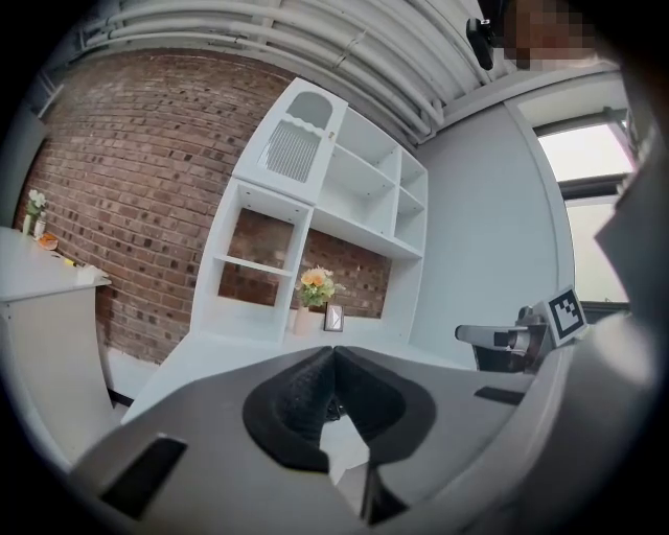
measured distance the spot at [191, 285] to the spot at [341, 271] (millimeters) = 800
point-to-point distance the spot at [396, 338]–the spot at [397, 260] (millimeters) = 495
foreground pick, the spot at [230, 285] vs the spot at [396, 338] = spot at [230, 285]
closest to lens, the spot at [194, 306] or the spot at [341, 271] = spot at [194, 306]
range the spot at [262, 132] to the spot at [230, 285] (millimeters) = 661
